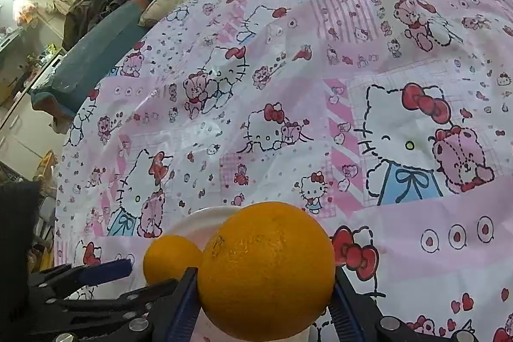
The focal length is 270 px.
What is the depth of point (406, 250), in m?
0.168
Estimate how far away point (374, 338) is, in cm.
6.8
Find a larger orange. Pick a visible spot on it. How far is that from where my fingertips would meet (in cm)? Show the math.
Where the fingertips would meet: at (266, 278), depth ≈ 12.9 cm
Larger orange: at (266, 275), depth ≈ 9.4 cm
Ahead = object depth − fingertip depth = 9.4 − 12.9 = -3.5 cm
Right of the fingertips ≈ 0.0 cm
Down from the fingertips ≈ -1.1 cm
Straight-line distance = √(ahead² + right² + down²) = √((-3.5)² + 0.0² + (-1.1)²) = 3.7 cm
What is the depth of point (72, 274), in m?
0.188
